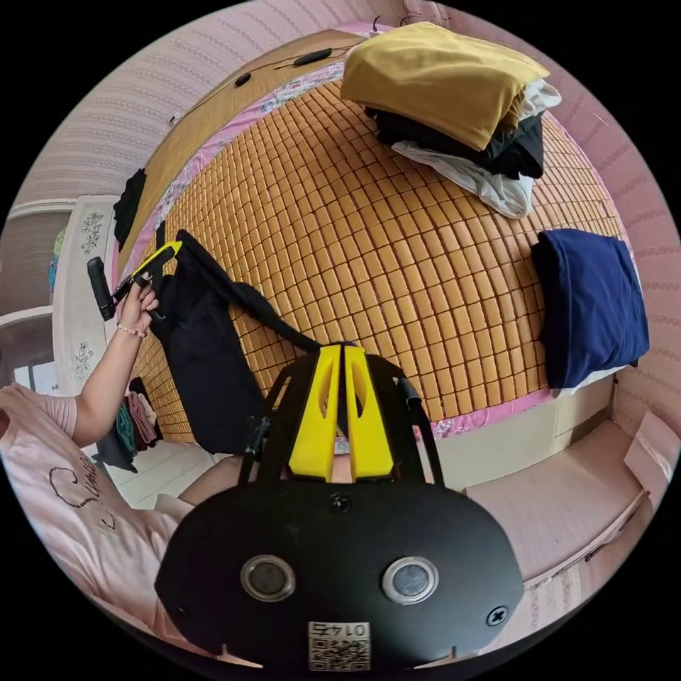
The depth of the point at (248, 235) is 31 cm.
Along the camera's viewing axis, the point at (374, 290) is 26 cm out.
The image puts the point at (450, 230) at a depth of 21 cm.
